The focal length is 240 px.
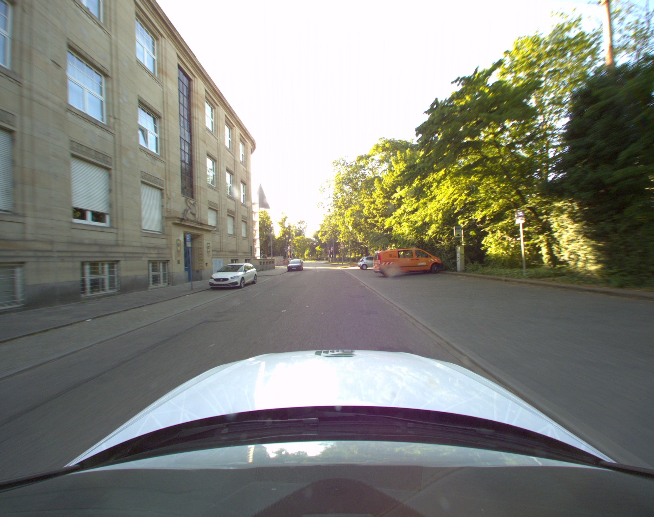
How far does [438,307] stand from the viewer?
7.00 meters

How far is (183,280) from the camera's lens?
50.9 ft

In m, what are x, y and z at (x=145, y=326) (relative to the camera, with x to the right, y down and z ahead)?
(-4.88, 1.80, 6.41)

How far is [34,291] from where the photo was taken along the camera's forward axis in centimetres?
800

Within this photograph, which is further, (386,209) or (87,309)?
(386,209)

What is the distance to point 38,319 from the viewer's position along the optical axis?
270 inches

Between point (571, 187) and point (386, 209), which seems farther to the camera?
point (386, 209)

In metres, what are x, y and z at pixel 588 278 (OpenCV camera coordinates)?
(8.98, 0.72, 8.55)

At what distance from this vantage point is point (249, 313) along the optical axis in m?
7.26

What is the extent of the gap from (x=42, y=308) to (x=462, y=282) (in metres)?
16.3

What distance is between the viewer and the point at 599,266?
8.07 metres

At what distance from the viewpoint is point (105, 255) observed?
10.5 m

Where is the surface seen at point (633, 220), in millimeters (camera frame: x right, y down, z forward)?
(8935, -1059, 7231)

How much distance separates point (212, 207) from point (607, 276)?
2280 centimetres

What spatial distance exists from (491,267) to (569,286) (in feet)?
21.4

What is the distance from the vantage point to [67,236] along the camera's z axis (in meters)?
9.15

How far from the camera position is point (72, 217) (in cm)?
945

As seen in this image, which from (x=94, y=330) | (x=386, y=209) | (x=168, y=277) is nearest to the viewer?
(x=94, y=330)

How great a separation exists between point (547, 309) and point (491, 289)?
3.29 metres

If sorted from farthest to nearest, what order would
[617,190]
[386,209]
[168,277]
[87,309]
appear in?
1. [386,209]
2. [168,277]
3. [87,309]
4. [617,190]

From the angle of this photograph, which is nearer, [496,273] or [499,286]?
[499,286]

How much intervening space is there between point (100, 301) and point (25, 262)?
102 inches

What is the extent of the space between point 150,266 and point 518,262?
19690 millimetres
